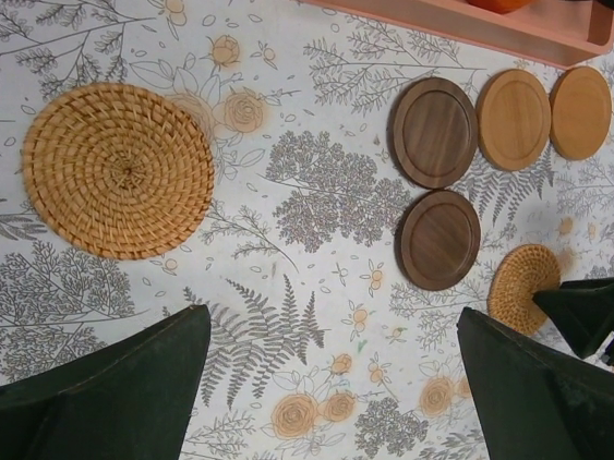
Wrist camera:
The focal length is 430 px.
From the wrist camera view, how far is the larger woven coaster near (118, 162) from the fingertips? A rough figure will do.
~192 mm
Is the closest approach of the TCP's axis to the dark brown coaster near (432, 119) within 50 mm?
No
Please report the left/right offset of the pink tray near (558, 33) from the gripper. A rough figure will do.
Right: 197 mm
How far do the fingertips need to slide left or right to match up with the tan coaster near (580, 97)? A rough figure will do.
Right: 241 mm
